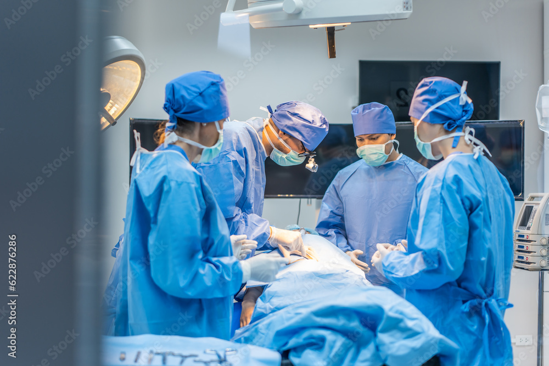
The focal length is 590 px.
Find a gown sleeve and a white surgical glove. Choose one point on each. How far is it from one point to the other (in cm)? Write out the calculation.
Gown sleeve: pixel (191, 246), depth ≈ 184.0 cm
White surgical glove: pixel (262, 267), depth ≈ 199.8 cm
Offset across the image ≈ 23.7 cm
Depth offset = 199.8 - 184.0 = 15.8 cm
Distance = √(offset across the image² + depth offset²) = √(23.7² + 15.8²) = 28.5 cm
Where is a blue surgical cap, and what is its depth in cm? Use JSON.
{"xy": [196, 99], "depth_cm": 197.7}
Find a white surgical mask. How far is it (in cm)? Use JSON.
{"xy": [466, 133], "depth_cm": 216.2}
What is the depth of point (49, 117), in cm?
171.2
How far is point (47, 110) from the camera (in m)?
1.71
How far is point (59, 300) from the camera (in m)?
1.73
